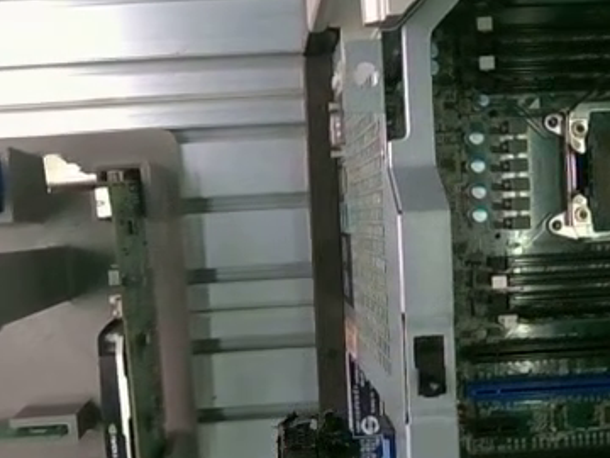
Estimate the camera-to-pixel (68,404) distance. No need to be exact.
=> Approximately 14 inches.
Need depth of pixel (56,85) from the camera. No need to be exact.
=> Approximately 15 inches.
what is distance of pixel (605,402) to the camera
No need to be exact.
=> Approximately 15 inches.
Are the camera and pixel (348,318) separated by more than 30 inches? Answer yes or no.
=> No.
